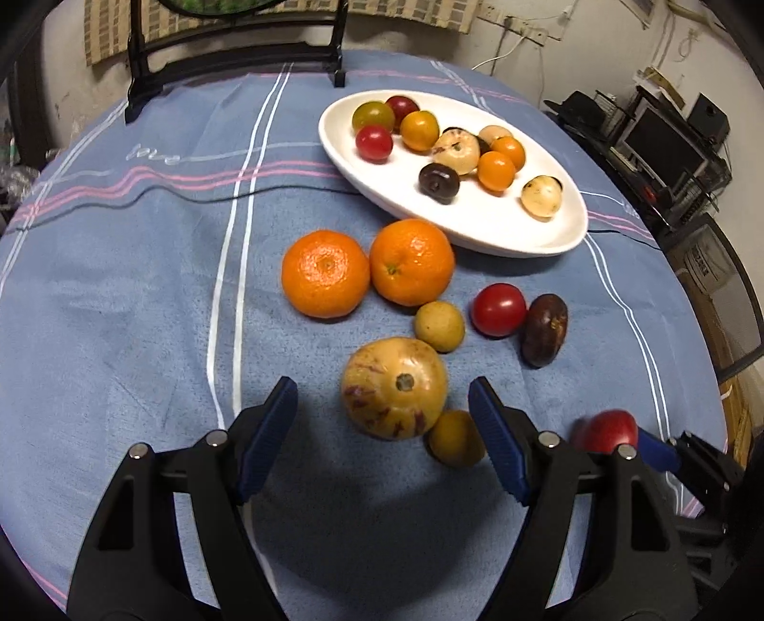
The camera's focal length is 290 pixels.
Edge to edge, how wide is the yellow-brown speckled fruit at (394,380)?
44 mm
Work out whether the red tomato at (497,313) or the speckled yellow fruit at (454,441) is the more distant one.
the red tomato
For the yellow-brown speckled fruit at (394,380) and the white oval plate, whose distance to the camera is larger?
the white oval plate
